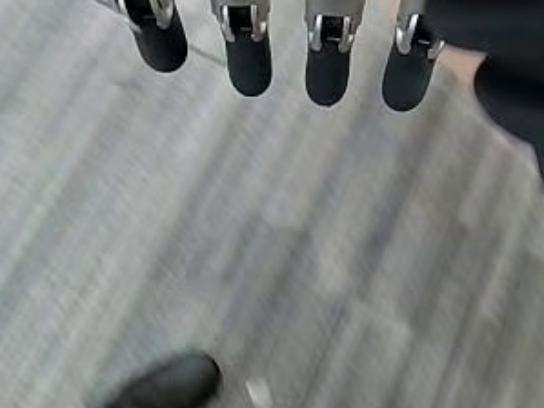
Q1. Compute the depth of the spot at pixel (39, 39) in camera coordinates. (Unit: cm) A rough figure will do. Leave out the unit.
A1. 55

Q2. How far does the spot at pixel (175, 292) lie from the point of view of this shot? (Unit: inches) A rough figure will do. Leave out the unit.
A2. 21

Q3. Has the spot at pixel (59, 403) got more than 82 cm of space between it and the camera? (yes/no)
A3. no

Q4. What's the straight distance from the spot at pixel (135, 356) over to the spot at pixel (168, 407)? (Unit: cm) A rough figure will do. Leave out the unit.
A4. 5

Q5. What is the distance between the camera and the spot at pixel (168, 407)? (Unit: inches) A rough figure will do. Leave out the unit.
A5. 19

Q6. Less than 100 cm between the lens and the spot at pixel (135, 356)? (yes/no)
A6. yes

